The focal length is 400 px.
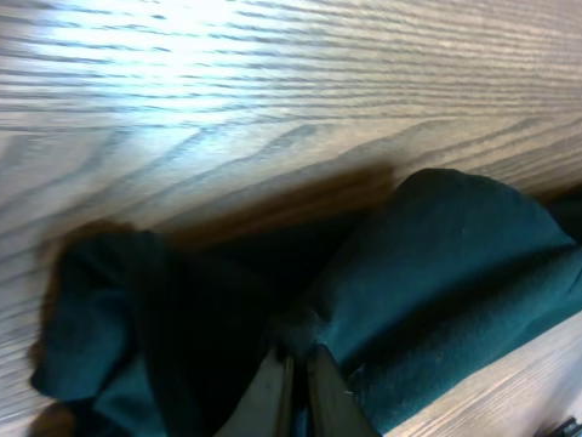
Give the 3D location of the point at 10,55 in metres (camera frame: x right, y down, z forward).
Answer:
(-0.089, -0.052, 0.126)

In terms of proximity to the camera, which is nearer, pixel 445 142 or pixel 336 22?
pixel 336 22

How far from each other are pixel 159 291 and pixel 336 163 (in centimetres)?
10.5

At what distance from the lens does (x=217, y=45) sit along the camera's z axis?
0.154 meters

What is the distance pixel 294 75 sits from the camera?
0.571 feet

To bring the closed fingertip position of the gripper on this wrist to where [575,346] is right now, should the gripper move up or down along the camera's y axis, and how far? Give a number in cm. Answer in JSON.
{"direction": "down", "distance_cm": 13.4}

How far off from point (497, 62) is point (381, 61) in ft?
0.298

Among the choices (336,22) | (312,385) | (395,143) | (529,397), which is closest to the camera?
(312,385)

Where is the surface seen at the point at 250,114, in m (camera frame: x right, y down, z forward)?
(-0.018, -0.045, 0.171)

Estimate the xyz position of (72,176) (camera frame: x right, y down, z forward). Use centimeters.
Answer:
(-8.1, -1.6, 14.7)

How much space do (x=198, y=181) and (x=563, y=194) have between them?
0.321 meters

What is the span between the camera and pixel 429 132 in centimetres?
22.7

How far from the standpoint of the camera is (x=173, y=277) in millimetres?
170

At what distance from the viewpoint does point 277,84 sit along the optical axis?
17.2cm

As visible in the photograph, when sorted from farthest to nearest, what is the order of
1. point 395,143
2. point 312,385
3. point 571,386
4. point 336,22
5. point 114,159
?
point 571,386 → point 395,143 → point 336,22 → point 114,159 → point 312,385

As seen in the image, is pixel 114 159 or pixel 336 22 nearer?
pixel 114 159

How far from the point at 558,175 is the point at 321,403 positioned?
0.339m

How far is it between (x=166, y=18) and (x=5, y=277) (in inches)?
4.45

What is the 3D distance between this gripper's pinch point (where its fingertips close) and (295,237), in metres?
0.113

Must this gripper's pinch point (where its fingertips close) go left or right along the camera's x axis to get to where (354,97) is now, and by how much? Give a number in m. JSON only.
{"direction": "right", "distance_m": 0.030}

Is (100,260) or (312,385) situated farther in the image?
(100,260)

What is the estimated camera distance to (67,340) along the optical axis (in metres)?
0.162

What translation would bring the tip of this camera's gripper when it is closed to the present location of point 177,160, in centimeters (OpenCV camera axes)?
(-4.8, -5.8, 6.9)

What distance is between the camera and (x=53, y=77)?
0.133 metres

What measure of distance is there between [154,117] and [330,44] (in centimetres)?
8.4

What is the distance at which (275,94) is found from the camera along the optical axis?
0.173 metres

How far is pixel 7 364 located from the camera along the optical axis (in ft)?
0.530
